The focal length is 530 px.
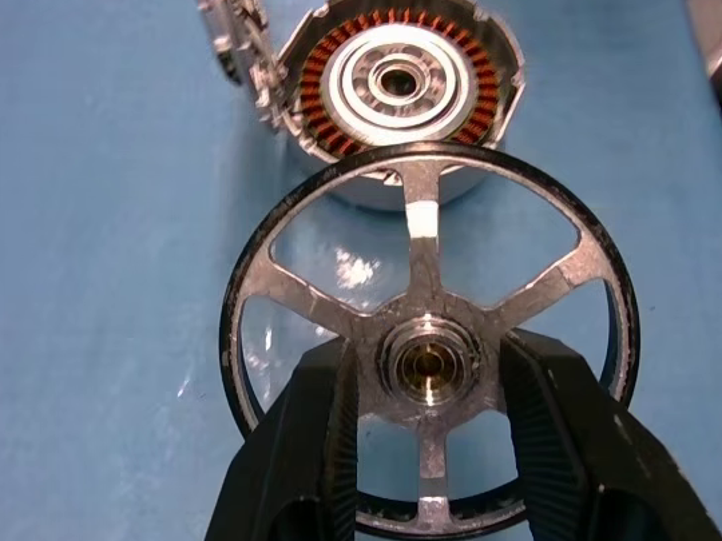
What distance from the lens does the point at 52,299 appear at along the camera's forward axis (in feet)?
0.67

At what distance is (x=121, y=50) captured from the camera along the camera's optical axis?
24.2 centimetres

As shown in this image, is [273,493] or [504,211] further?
[504,211]

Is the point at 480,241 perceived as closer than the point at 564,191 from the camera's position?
No

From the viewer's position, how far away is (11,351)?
0.20 m

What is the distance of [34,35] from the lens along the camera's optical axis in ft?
0.81

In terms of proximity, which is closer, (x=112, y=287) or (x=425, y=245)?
(x=425, y=245)

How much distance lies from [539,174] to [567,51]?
0.18 metres

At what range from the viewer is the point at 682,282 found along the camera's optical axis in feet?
0.67

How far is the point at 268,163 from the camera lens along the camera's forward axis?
223 millimetres

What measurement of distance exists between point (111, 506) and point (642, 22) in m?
0.30

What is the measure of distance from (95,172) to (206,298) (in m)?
0.08

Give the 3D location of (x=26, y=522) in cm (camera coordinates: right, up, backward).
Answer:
(-11.3, -8.5, -17.8)

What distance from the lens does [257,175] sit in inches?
8.71

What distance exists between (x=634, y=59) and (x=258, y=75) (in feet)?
0.58

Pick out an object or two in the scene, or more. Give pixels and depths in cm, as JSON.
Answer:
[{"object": "spoked rotor", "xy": [420, 221], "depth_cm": 9.2}]

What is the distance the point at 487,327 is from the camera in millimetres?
94

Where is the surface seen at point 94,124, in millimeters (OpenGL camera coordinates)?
(-115, 63, -230)
